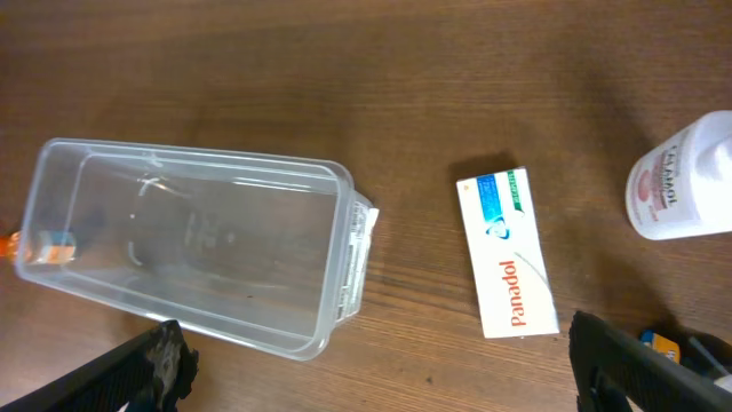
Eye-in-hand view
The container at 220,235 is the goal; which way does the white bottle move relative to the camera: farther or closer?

farther

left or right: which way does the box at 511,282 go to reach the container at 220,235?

left

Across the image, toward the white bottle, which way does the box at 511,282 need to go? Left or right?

right

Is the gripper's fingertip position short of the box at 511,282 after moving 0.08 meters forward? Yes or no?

yes

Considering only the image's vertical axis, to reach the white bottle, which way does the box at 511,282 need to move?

up

